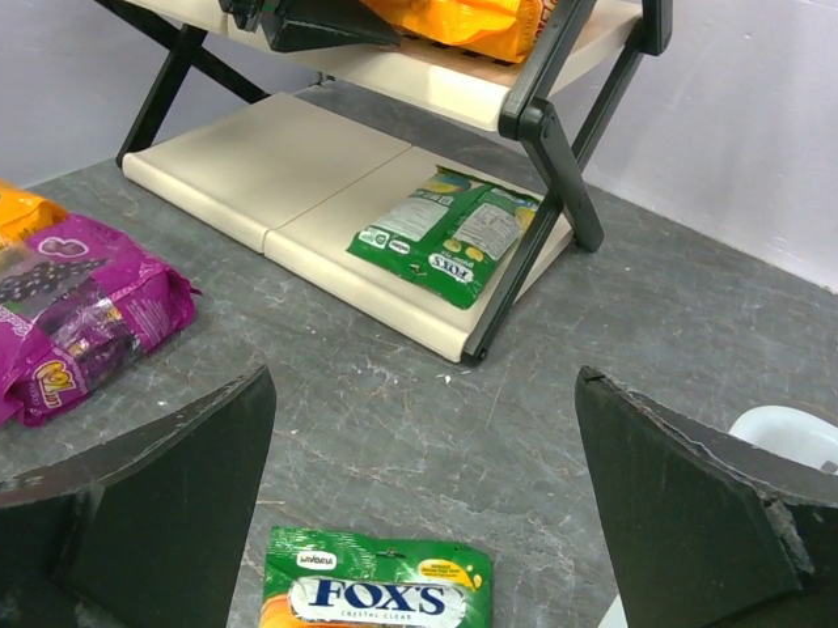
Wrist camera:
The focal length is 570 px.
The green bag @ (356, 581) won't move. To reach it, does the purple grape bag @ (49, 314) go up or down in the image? Down
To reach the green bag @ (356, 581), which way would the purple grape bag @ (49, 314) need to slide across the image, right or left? Right
